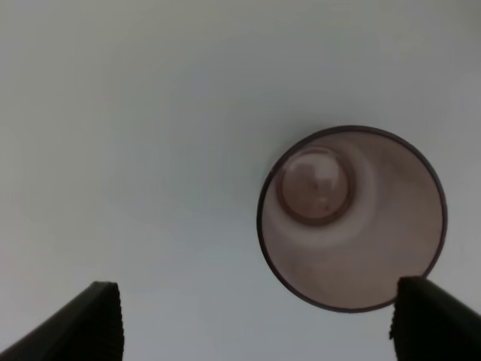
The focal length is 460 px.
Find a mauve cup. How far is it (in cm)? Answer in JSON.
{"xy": [353, 210], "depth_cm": 26.5}
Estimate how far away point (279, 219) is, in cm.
26.8
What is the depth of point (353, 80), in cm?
26.0
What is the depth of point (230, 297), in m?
0.274
